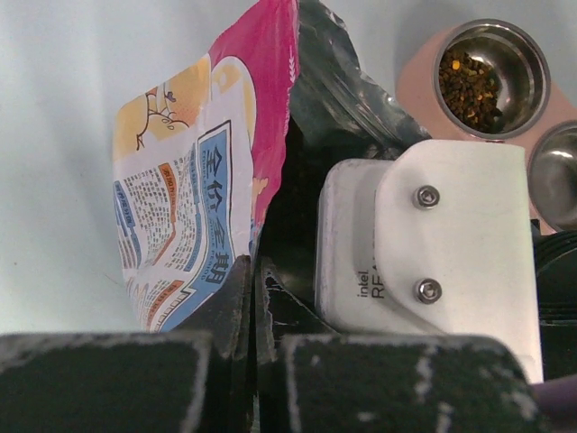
Between the spot at pixel 192,292 and the spot at pixel 153,179, which is nearer the lens?
[a] the spot at pixel 192,292
[b] the spot at pixel 153,179
Answer:
[a]
Find the distance between the spot at pixel 31,409 and the camera.
Answer:
2.9 cm
distance camera the spot at pixel 567,291
[a] 8.4 cm
[b] 13.7 cm
Answer:
[b]
How far is it from the spot at pixel 153,179 over to the spot at pixel 567,291?
[a] 19.7 cm
[b] 37.2 cm
[c] 10.4 cm
[d] 70.3 cm
Answer:
[a]
